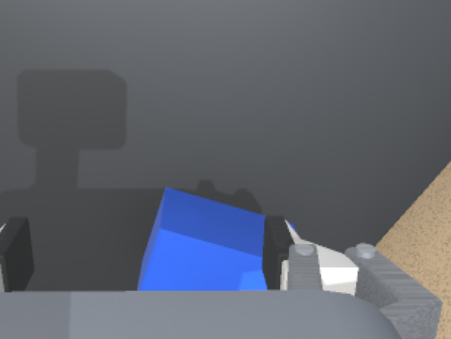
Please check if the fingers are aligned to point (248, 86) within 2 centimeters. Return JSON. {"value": false}
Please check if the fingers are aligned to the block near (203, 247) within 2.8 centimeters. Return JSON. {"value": false}
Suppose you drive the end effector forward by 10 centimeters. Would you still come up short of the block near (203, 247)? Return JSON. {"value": false}
